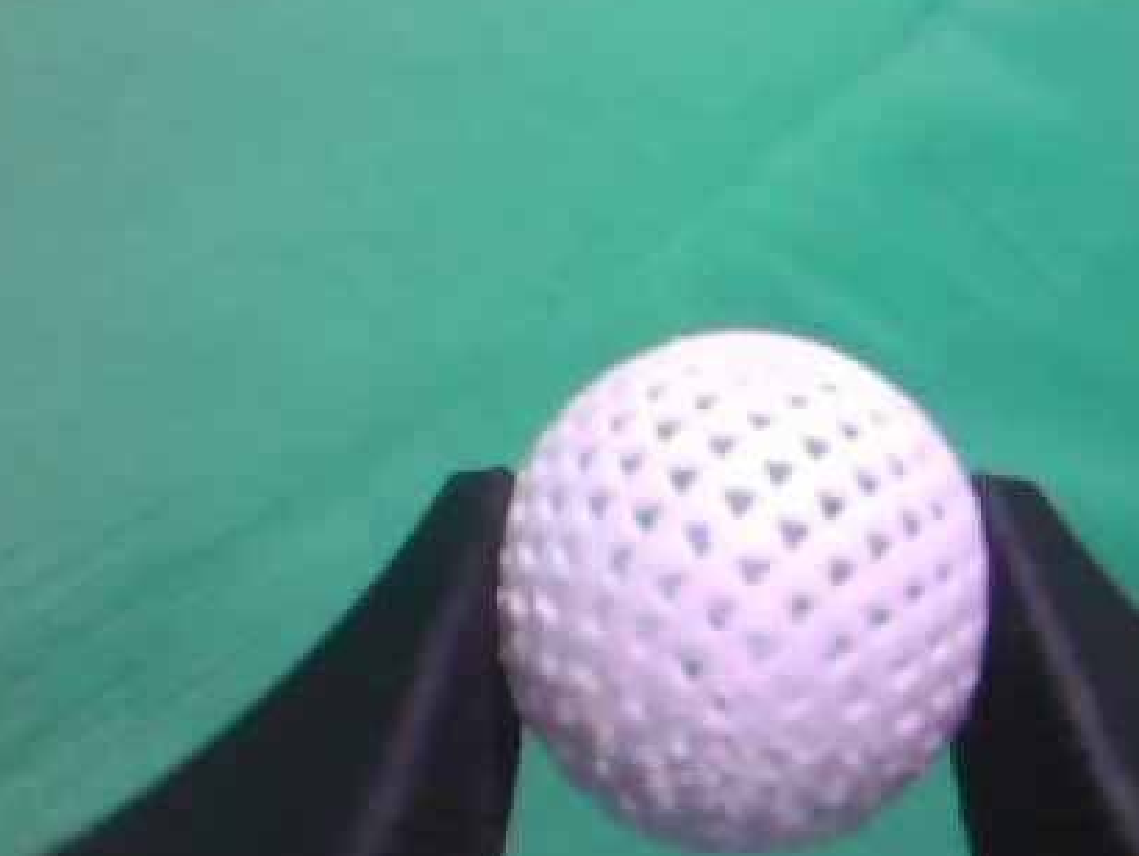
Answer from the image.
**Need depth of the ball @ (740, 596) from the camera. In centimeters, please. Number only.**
8.9

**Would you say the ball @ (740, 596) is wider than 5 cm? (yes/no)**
No

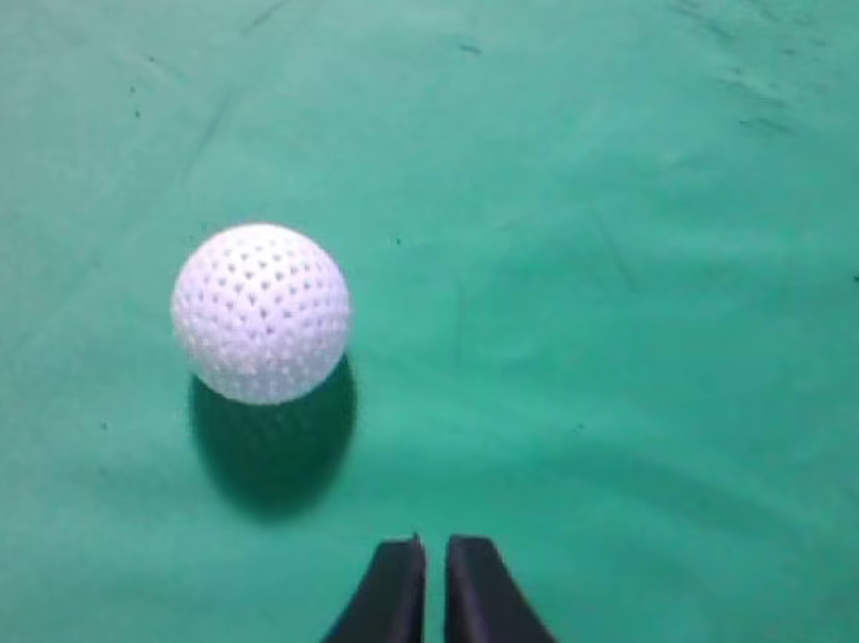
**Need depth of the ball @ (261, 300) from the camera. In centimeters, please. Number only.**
18.2

